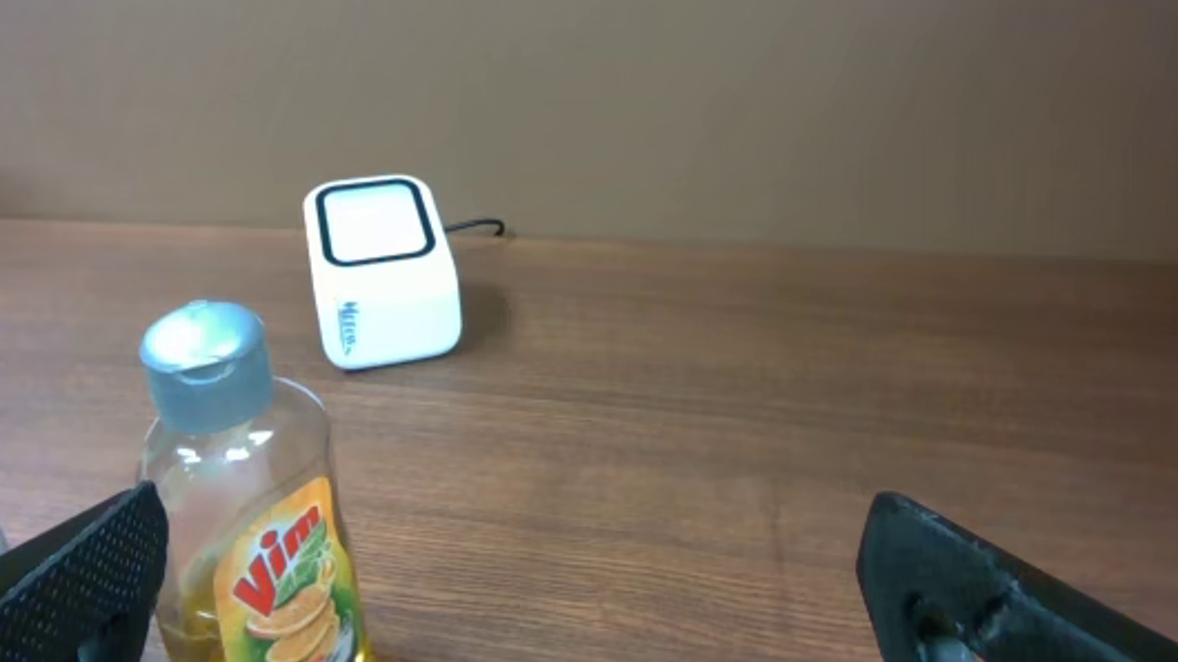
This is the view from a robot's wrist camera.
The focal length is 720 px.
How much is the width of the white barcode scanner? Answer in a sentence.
A gripper closing on the white barcode scanner needs an opening of about 8.7 cm.

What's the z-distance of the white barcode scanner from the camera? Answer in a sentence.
The depth of the white barcode scanner is 46.5 cm.

